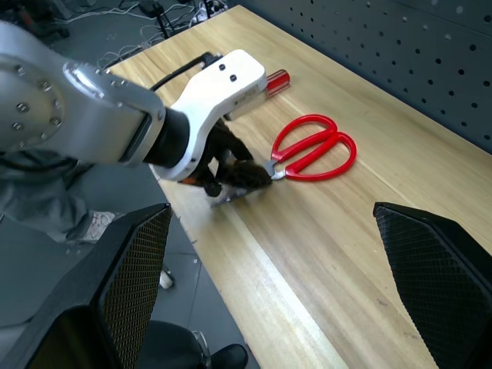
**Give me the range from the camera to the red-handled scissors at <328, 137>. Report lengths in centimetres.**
Close to 34.0 centimetres.

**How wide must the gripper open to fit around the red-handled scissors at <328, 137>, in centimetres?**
Best guess: 9.0 centimetres.

